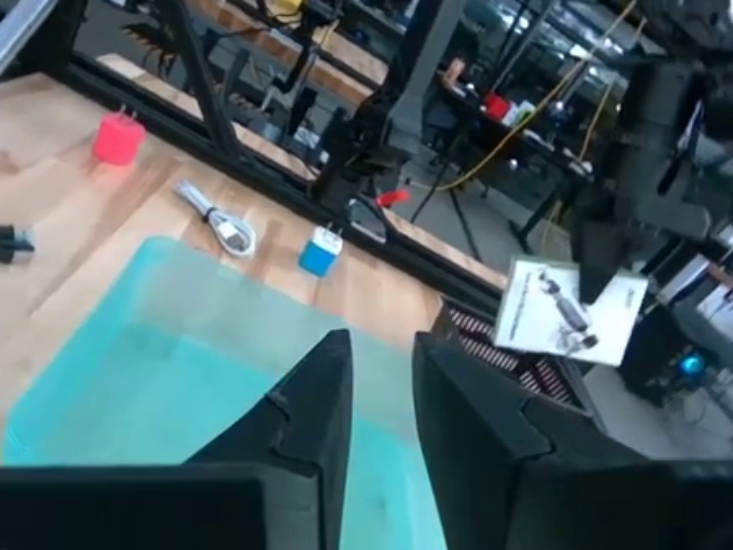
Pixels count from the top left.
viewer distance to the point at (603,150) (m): 0.46
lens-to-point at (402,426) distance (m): 0.43
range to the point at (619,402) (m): 3.00
